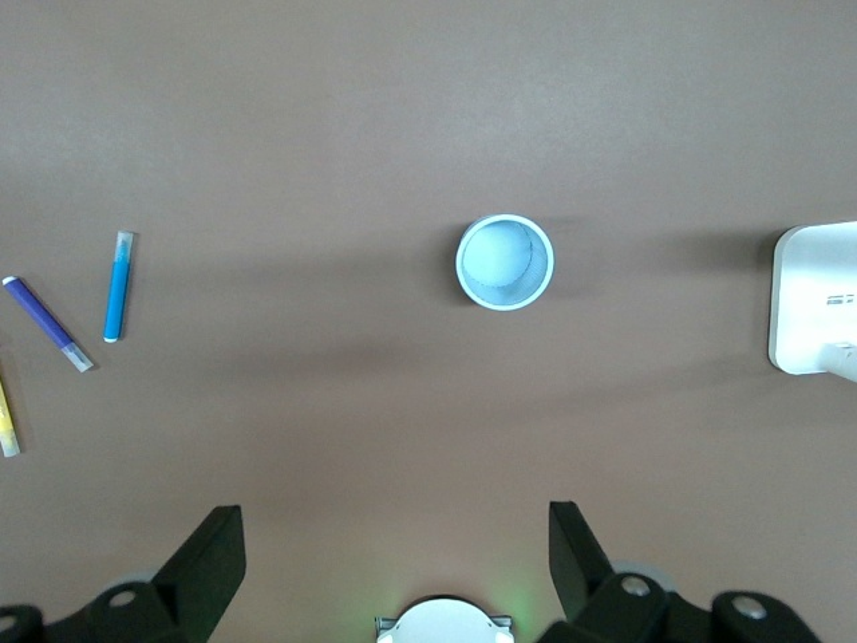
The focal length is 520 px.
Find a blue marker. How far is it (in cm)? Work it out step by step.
Location: (16, 287)
Edges: (8, 277), (87, 368)
Apparent size = √((87 - 8)² + (368 - 277)²) = 121 px
Physical size ≈ 13.1 cm
Depth = focal length × physical size / apparent size = 520 × 13.1 / 121 = 56.3 cm
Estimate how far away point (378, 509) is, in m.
0.668
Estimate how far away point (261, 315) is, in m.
0.600
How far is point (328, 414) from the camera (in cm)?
63.3
